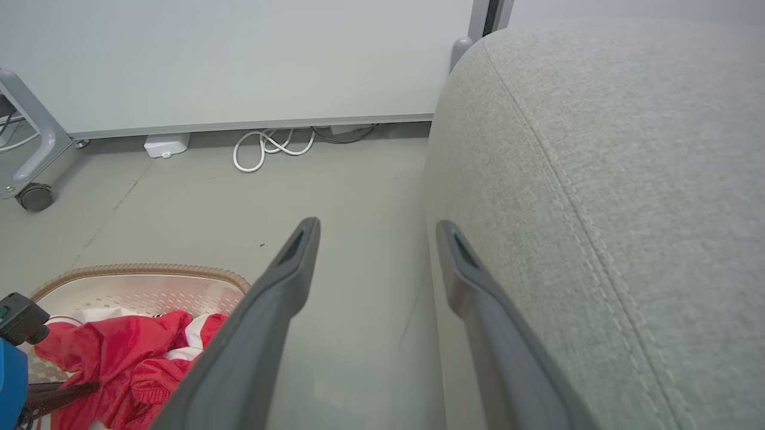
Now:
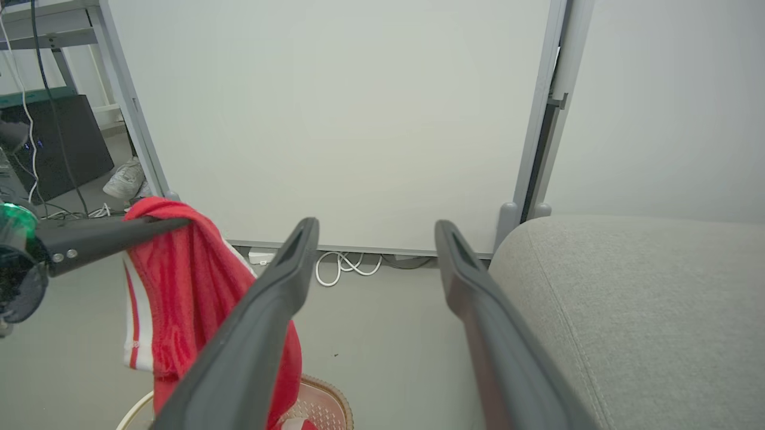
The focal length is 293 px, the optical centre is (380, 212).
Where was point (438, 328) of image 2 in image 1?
[382, 203]
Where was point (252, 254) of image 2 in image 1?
[149, 145]
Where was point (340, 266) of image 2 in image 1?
[264, 148]
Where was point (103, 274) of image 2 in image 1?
out of view
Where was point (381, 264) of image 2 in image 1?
[314, 140]
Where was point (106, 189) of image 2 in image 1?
out of view
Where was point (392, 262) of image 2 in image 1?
[328, 137]
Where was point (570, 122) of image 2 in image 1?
out of view
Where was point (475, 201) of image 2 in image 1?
[420, 40]
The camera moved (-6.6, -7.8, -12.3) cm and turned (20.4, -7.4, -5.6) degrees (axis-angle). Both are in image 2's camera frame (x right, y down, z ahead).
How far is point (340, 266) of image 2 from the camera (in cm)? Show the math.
Match in image 1: (264, 148)
Lens distortion: small
With the camera's turn undone = (264, 148) rotated by (-20.4, 7.4, 5.6) degrees = (309, 245)
Disparity in x = 309 - 340 = -31 px
Pixels from centre = 309 - 380 = -71 px
Depth = (focal length * move right - pixels from centre * move ahead) / disparity = (293 * (-6.6) - (-71) * (-12.3)) / (-31) = (-1933.8 - 873.3) / (-31) = -2807.1 / (-31) = 90.6 cm
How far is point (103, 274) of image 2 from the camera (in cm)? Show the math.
Match in image 1: out of view, so can't triangulate
Depth: about 88.0 cm
